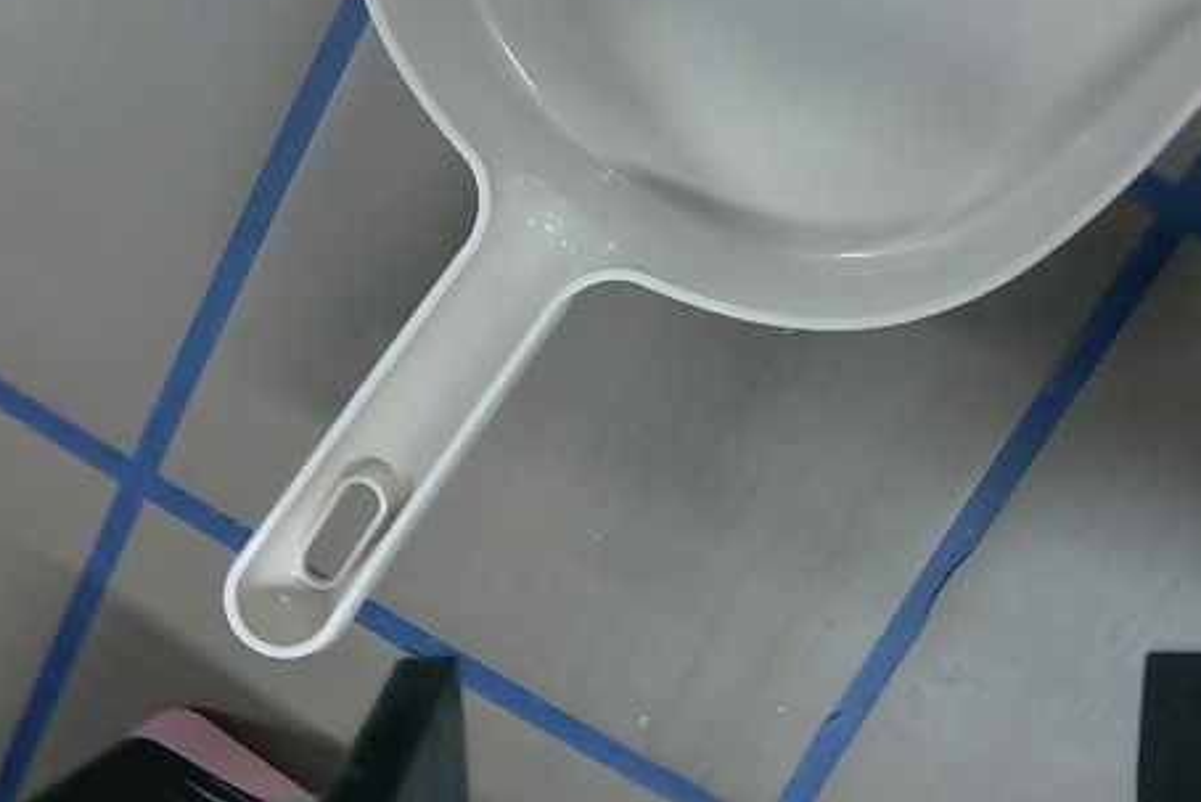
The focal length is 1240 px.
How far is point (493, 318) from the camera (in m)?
0.316
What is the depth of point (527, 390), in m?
0.384
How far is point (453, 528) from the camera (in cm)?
39.6
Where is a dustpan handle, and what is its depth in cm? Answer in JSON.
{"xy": [308, 567], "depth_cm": 31.2}
